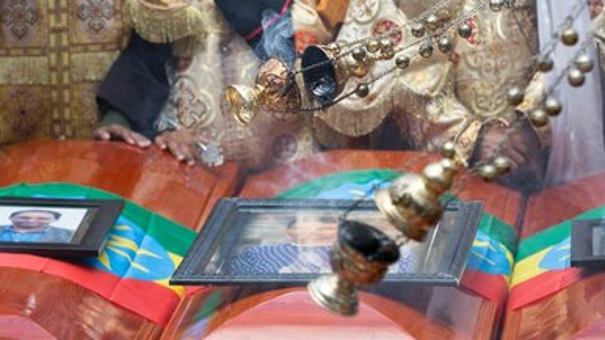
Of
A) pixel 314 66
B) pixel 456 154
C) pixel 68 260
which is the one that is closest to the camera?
pixel 456 154

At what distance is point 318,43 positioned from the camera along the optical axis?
19.6 feet

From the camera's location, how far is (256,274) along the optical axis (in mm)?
5056

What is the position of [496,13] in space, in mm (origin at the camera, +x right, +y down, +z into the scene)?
(663, -538, 5860)

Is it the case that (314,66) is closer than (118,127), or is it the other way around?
(314,66)

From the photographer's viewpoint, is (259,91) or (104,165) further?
(104,165)

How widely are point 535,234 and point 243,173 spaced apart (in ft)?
3.69

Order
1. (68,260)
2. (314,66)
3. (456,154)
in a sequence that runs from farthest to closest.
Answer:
(68,260) → (314,66) → (456,154)

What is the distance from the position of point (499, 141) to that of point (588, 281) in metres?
0.77

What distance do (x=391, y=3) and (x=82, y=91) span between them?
1182 millimetres

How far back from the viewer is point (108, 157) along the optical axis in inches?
238

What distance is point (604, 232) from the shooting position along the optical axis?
522 cm

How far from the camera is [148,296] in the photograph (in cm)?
541

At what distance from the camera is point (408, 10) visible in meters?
5.97

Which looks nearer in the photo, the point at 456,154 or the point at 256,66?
the point at 456,154

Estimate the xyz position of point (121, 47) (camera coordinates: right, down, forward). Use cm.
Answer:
(-65, -44, 625)

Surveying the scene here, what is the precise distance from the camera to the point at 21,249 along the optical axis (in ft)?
17.7

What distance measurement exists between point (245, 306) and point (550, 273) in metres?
0.96

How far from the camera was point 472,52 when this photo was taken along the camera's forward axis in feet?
19.3

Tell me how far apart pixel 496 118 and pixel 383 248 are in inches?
131

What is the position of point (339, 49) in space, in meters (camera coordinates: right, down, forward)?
(0.10, -0.33, 4.76)

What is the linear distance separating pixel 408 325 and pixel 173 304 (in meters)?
0.92

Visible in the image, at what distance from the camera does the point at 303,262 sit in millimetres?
5119
